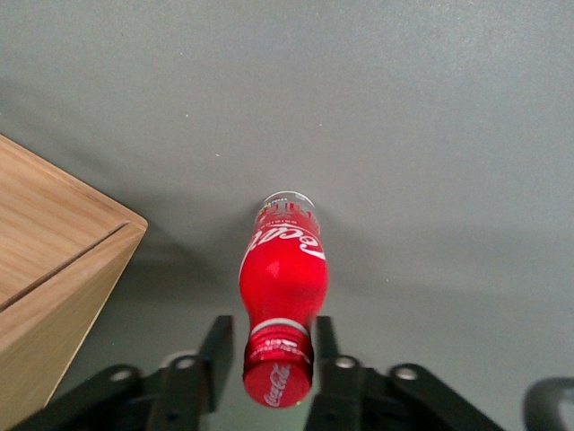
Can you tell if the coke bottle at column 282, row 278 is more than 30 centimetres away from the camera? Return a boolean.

False

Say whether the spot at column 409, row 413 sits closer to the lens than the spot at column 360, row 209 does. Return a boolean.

True

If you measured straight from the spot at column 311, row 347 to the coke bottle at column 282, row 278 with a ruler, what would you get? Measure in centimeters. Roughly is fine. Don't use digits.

Four centimetres

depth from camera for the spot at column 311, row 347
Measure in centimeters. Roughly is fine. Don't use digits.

Fourteen centimetres

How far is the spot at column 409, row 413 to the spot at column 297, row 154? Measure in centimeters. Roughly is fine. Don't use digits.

Twenty-two centimetres

